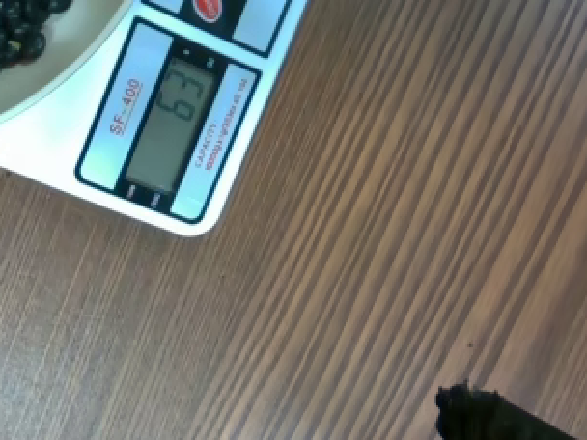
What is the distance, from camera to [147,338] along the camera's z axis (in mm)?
274

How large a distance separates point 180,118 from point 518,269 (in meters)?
0.172

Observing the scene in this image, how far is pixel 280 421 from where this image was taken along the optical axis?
0.971 feet

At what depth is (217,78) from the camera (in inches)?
9.79

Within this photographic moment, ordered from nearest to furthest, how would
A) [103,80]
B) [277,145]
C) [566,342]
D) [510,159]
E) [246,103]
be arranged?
[103,80] < [246,103] < [277,145] < [510,159] < [566,342]

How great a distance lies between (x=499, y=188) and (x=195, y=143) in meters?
0.142

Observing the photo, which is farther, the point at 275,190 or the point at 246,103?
the point at 275,190

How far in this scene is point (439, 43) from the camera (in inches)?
11.34

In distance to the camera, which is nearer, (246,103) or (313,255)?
(246,103)

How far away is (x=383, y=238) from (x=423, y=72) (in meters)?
0.075

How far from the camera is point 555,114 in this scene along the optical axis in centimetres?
30.7

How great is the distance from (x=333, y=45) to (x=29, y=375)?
0.196m

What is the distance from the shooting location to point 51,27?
0.672 feet

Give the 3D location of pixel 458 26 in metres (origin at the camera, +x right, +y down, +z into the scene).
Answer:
(0.070, -0.085, 0.289)

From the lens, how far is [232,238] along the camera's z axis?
0.910ft

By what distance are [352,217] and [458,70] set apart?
0.260 ft

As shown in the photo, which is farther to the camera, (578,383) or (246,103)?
(578,383)

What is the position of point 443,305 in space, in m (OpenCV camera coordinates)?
(0.066, 0.039, 0.307)

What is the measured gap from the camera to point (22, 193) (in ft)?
0.824

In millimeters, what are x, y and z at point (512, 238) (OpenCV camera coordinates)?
(97, 8, 311)

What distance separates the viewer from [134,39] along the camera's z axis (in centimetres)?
23.4

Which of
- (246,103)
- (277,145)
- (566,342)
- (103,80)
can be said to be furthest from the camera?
(566,342)

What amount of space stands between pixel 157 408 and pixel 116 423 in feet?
0.064
